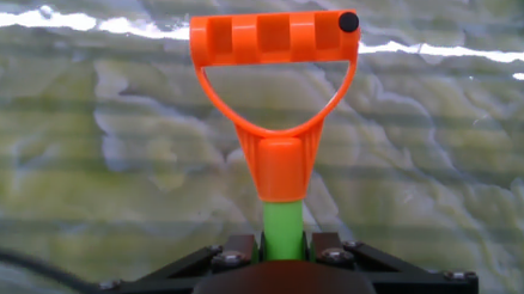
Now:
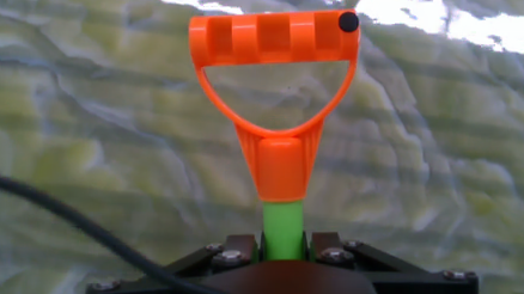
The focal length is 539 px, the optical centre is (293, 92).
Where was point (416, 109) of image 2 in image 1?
[339, 217]
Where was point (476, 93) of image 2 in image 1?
[402, 191]
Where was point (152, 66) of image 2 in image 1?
[48, 207]
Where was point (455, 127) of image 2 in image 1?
[381, 232]
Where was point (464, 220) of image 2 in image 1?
out of view
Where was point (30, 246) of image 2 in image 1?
out of view
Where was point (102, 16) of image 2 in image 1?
out of view
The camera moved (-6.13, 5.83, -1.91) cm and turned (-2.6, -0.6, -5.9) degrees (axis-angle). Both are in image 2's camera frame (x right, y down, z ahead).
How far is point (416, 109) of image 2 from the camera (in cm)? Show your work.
Same point in image 1: (339, 217)
Lens distortion: small
Without the rotation = (339, 217) rotated by (2.6, 0.6, 5.9) degrees = (332, 196)
Parallax in y = 196 - 109 = 87 px
Pixels from centre = 196 - 92 = 104 px
Depth = (focal length · move down - pixels from centre · move ahead) / parallax = (539 · 5.83 - 104 · (-1.91)) / 87 = (3142.37 - (-198.64)) / 87 = 3341.01 / 87 = 38.4 cm
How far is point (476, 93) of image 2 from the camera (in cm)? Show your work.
Same point in image 1: (402, 191)
Lens distortion: small
Without the rotation = (402, 191) rotated by (2.6, 0.6, 5.9) degrees = (398, 177)
Parallax in y = 177 - 93 = 84 px
Pixels from centre = 177 - 92 = 85 px
Depth = (focal length · move down - pixels from centre · move ahead) / parallax = (539 · 5.83 - 85 · (-1.91)) / 84 = (3142.37 - (-162.35)) / 84 = 3304.72 / 84 = 39.3 cm
